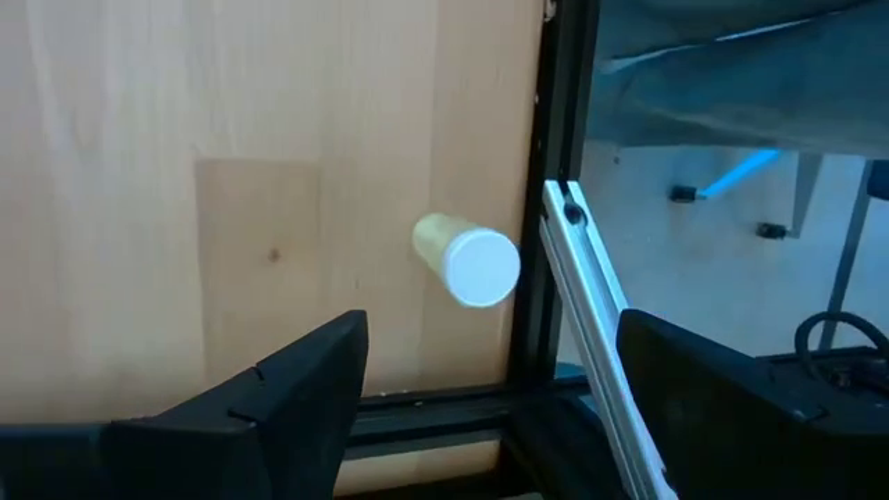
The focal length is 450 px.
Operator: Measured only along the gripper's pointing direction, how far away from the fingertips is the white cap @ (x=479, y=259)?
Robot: 0.046 meters.
